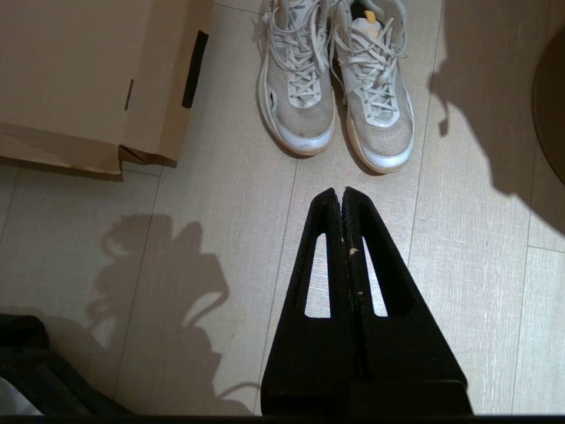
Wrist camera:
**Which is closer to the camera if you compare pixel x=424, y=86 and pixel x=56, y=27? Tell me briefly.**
That would be pixel x=56, y=27.

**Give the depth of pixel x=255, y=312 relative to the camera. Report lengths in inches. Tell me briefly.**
About 22.7 inches from the camera.

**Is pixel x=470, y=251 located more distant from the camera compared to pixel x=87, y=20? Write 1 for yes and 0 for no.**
1

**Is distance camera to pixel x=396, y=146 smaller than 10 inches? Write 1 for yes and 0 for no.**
0

